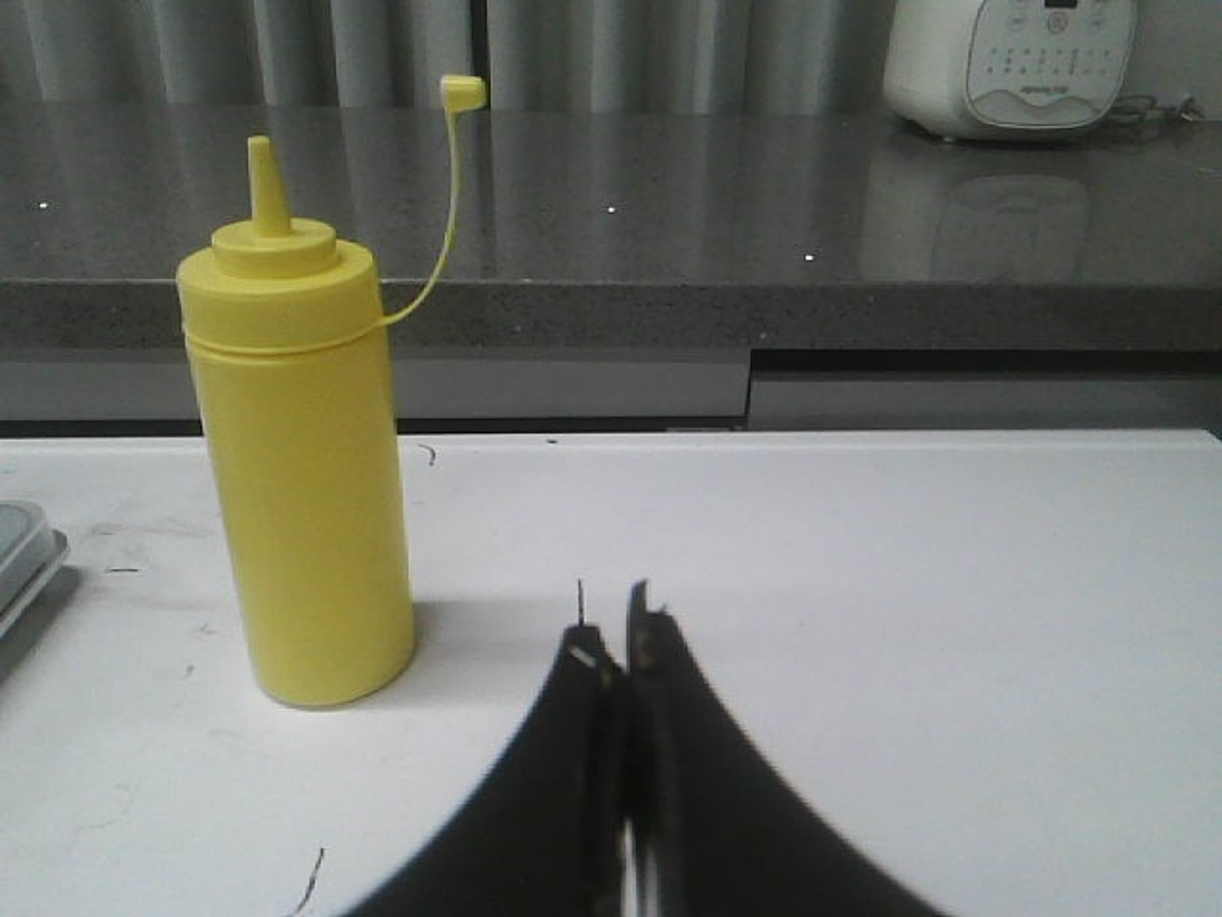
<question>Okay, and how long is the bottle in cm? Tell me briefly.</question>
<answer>Around 20.1 cm long.</answer>
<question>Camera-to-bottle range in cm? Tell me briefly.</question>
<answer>Looks like 28.4 cm.</answer>
